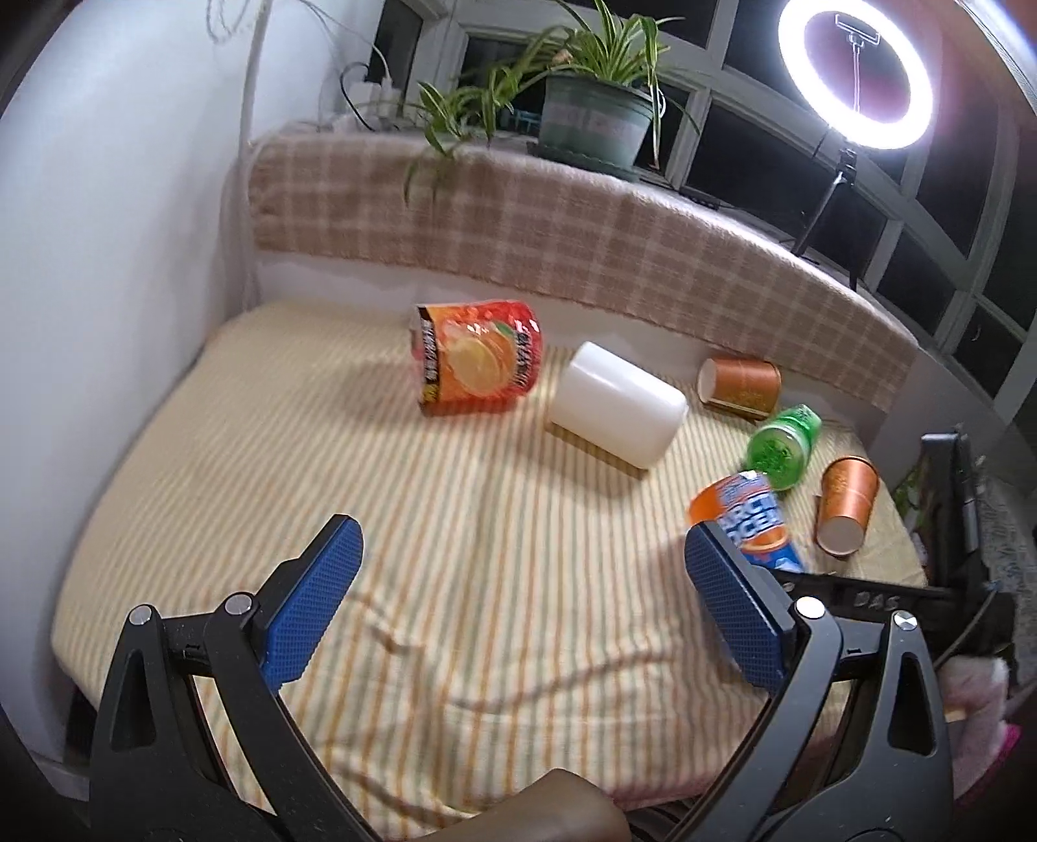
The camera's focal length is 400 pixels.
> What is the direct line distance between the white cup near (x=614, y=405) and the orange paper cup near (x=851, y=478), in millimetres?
Estimated: 266 mm.
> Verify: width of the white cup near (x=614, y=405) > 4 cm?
yes
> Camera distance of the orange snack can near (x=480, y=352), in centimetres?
Estimated at 29.5 cm.
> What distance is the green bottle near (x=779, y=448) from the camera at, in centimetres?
It's about 31.6 cm away.
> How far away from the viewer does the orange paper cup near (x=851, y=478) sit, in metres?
I'd say 0.289 m.
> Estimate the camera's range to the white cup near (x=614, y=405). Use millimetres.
Its depth is about 292 mm.
